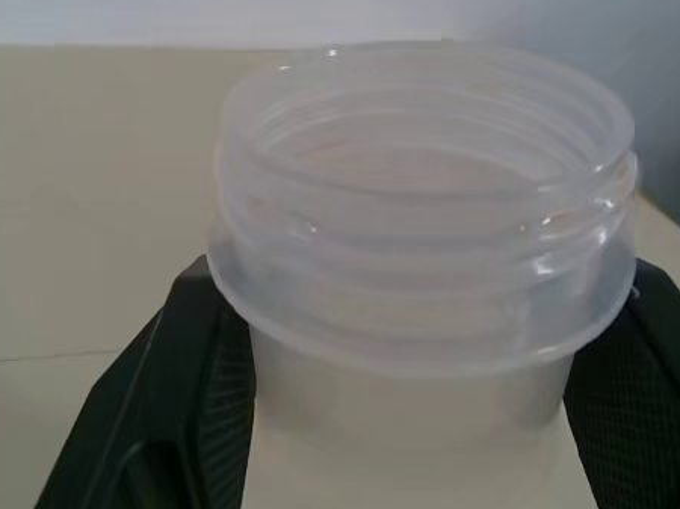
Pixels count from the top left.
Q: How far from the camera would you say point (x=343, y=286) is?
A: 6.5 centimeters.
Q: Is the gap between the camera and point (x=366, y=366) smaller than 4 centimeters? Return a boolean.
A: False
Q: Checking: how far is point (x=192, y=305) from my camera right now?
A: 7.0 centimeters.
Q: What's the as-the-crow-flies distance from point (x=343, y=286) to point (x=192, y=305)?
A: 1.9 centimeters.
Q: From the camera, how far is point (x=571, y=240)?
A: 6.7 centimeters.
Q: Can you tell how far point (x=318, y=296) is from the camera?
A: 6.6 centimeters.
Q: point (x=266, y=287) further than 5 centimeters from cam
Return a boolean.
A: True
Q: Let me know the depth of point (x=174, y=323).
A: 6.8 centimeters.
